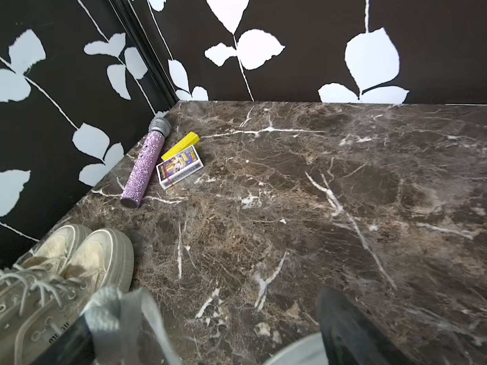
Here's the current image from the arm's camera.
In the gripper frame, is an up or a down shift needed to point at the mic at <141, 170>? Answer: down
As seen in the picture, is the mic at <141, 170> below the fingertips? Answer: no
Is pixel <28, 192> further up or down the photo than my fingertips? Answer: up
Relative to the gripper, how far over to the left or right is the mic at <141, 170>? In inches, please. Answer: left: 6.1 in
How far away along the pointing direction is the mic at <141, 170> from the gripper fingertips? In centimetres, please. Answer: 35.3 cm
